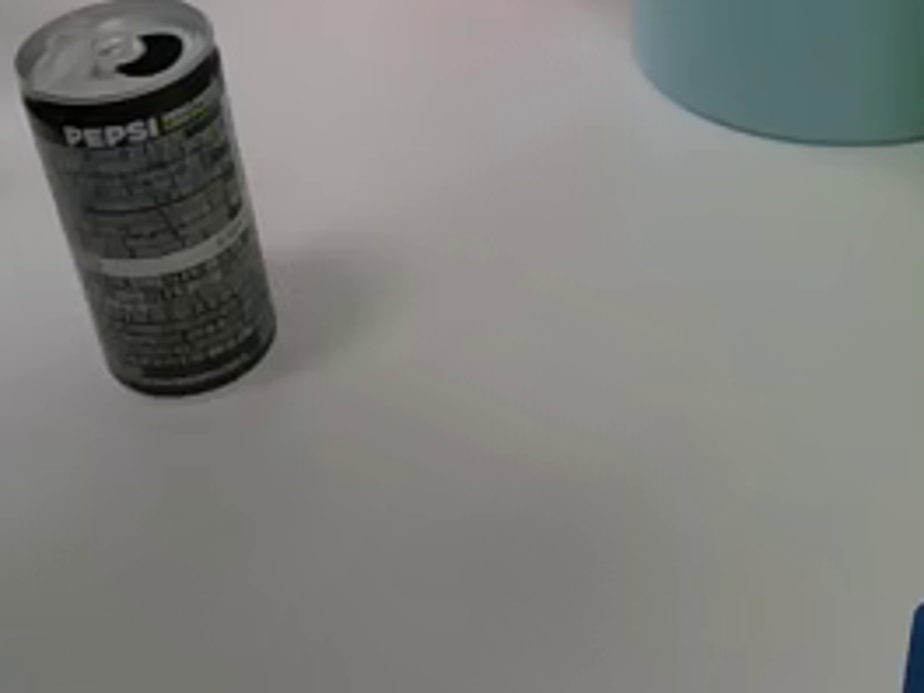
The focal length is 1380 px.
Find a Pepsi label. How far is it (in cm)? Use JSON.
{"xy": [148, 197], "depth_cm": 35.2}
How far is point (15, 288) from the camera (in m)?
0.448
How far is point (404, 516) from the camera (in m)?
0.354
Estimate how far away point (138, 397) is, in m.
0.400
